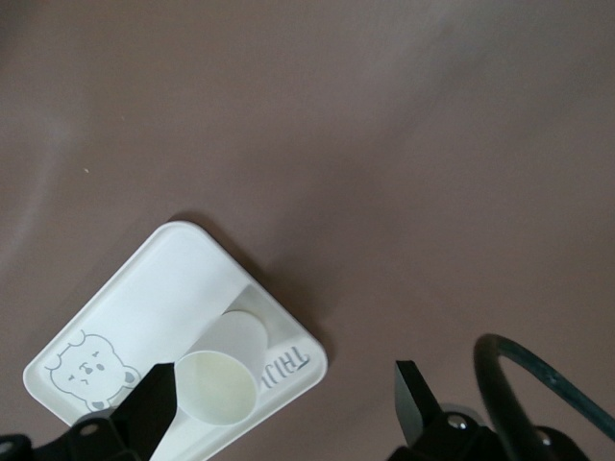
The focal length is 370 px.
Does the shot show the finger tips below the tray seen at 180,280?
yes

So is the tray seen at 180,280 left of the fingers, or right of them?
left

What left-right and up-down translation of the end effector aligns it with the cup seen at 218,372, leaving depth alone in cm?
left: 6.7 centimetres, down: 7.9 centimetres

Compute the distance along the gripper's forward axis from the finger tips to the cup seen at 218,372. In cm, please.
14.9 centimetres

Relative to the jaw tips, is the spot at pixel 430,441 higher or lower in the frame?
lower

